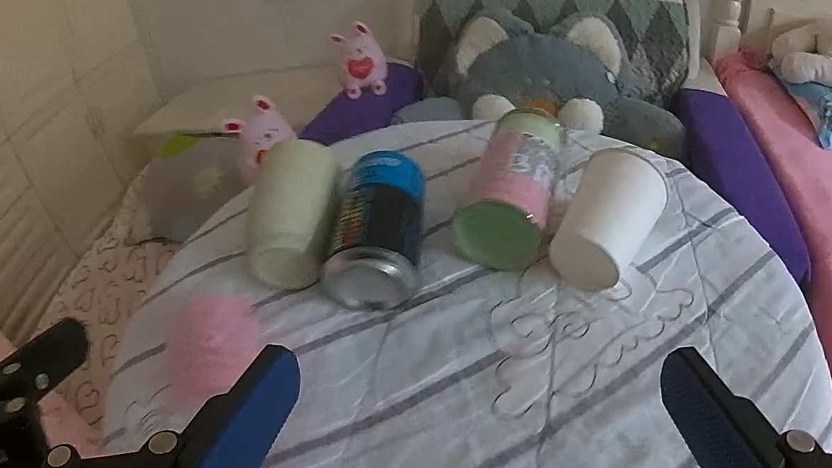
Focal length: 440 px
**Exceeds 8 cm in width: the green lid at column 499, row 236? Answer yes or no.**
no

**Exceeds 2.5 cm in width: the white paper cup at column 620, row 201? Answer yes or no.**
yes

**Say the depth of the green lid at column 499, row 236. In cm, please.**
30.3 cm

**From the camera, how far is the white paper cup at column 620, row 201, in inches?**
11.3 in

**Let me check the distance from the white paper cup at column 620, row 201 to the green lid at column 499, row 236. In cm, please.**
8.8 cm

